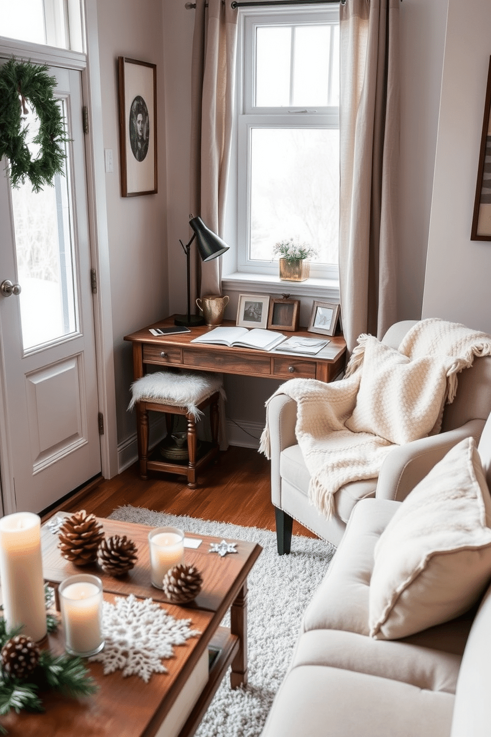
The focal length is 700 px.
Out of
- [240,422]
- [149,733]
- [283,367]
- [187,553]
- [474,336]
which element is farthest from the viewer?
[240,422]

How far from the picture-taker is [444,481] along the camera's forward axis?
1.64 meters

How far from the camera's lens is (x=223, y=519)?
304 centimetres

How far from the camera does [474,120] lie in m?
2.70

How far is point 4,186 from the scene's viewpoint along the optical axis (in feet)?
8.32

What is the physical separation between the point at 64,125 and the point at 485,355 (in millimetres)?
1816

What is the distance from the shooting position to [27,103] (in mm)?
2549

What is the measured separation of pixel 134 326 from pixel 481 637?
8.63 feet

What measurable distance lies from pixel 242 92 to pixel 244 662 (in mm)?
2762

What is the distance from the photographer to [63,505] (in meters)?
3.10

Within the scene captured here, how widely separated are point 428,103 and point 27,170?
5.79 feet

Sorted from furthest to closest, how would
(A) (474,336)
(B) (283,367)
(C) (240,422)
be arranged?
(C) (240,422)
(B) (283,367)
(A) (474,336)

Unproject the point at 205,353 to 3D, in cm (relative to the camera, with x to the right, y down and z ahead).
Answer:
(-19, -7, 329)

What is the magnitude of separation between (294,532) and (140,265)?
60.7 inches

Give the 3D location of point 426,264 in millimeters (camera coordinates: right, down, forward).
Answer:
(778, -448, 3012)

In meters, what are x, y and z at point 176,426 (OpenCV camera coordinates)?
(-0.38, 0.32, 3.86)

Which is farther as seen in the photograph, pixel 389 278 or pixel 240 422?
pixel 240 422

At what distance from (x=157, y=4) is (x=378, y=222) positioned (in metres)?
1.56

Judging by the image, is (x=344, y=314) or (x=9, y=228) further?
(x=344, y=314)

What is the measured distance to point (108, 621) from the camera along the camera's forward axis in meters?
1.56

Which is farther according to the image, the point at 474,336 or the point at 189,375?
the point at 189,375

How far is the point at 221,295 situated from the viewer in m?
3.72

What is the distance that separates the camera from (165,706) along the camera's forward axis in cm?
135
